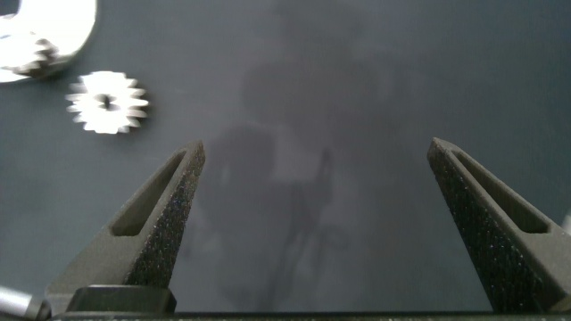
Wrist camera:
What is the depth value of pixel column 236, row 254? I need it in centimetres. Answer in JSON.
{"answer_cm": 29}
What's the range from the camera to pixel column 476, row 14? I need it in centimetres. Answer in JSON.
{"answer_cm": 31}
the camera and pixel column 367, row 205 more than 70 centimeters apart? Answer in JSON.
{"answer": false}
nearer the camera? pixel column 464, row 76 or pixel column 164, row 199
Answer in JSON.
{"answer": "pixel column 164, row 199"}
